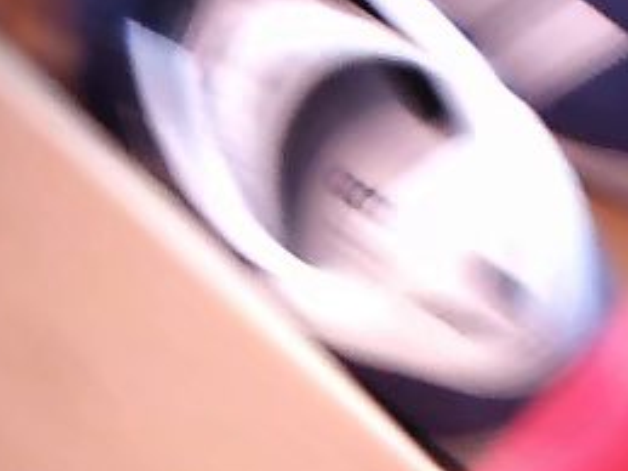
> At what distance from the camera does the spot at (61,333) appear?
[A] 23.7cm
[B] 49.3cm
[A] 23.7cm
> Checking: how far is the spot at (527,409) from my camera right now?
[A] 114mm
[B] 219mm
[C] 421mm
[B] 219mm
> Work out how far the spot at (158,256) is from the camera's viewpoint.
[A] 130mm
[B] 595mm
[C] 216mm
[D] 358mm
[C] 216mm
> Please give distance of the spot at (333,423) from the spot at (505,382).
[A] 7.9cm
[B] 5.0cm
[B] 5.0cm
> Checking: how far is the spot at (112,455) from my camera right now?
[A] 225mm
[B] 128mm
[A] 225mm
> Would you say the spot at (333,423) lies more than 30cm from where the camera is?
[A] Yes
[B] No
[B] No
